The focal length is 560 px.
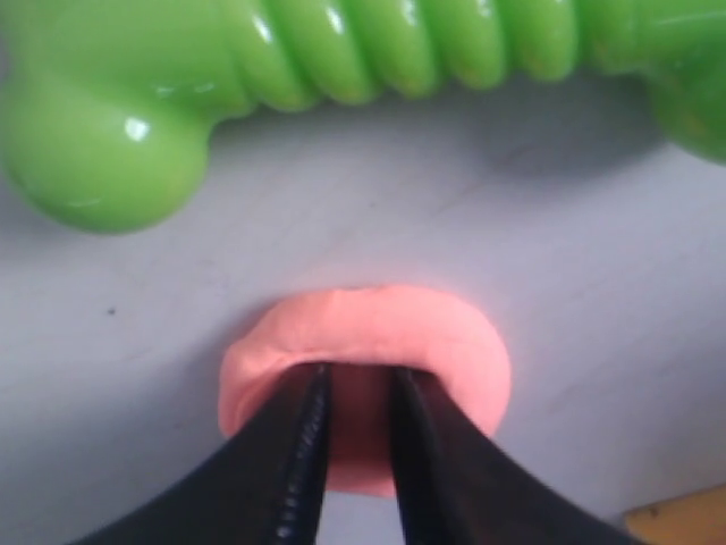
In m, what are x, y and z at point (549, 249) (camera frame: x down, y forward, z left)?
(0.000, 0.099, -0.033)

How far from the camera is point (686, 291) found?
10.2cm

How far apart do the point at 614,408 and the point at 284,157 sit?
0.269 feet

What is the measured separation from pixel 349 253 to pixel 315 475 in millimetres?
37

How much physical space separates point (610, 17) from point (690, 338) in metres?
0.069

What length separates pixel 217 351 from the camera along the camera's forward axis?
0.107 metres

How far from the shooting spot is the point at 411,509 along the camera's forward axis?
8.9 cm

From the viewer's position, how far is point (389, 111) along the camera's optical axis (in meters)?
0.088

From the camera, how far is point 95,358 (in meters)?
0.108

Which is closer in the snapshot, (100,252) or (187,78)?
(187,78)

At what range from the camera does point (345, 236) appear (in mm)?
97

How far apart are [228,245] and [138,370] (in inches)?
1.31

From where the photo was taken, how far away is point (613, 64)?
71 millimetres

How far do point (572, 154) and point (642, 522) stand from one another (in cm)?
8.8

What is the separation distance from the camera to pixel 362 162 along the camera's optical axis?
92mm

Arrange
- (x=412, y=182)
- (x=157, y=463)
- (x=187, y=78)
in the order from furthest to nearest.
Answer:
1. (x=157, y=463)
2. (x=412, y=182)
3. (x=187, y=78)

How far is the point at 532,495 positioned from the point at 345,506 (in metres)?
0.066

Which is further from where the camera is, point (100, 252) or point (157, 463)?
point (157, 463)

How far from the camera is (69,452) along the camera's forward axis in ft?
0.386

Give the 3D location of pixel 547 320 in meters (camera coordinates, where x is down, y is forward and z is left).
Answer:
(0.014, 0.105, -0.035)

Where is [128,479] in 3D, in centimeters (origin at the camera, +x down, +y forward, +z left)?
(5.0, 12.1, 5.0)

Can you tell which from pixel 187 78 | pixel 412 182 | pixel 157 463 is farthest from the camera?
pixel 157 463
